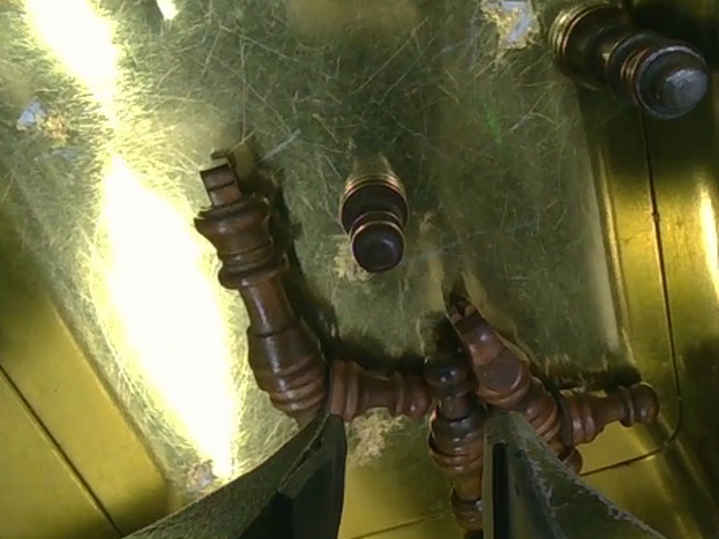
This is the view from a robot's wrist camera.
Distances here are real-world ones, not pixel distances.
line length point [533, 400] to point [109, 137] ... 11.7 centimetres
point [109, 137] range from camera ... 16.2 centimetres
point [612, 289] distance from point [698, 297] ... 3.0 centimetres
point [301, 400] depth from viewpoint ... 17.2 centimetres
